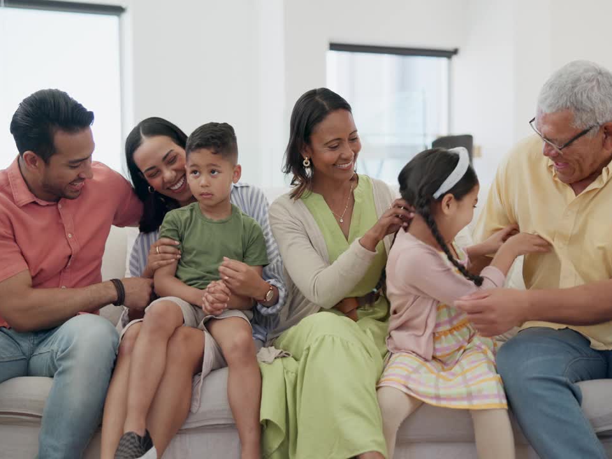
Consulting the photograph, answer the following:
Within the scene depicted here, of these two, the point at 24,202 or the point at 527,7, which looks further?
the point at 527,7

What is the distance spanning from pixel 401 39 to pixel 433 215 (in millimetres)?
3779

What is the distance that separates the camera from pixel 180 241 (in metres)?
2.05

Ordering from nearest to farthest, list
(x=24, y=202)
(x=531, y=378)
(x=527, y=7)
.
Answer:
(x=531, y=378), (x=24, y=202), (x=527, y=7)

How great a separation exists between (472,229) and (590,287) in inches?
32.6

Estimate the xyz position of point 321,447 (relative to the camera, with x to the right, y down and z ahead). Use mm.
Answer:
(38, 528, 1624)

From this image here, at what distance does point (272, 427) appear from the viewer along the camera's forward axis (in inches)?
68.9

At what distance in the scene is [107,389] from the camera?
5.77 ft

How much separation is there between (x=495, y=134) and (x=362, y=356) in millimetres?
3786

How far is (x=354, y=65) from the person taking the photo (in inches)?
215

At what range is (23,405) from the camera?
1.78 metres

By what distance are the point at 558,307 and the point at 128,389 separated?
111 centimetres

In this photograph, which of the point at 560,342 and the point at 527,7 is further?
the point at 527,7

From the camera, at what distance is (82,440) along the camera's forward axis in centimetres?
169

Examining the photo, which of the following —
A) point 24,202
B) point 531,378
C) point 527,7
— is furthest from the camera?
point 527,7

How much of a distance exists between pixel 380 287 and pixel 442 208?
43 centimetres

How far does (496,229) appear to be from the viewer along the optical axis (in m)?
2.06

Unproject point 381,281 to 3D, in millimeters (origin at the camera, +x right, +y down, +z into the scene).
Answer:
(241, 165, 2121)

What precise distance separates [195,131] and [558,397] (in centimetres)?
127

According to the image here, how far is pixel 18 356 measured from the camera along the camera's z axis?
187 cm

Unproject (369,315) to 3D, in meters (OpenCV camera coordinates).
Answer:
(0.20, 0.27, 2.08)

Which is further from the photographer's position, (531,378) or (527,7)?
(527,7)

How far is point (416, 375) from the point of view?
1.73m
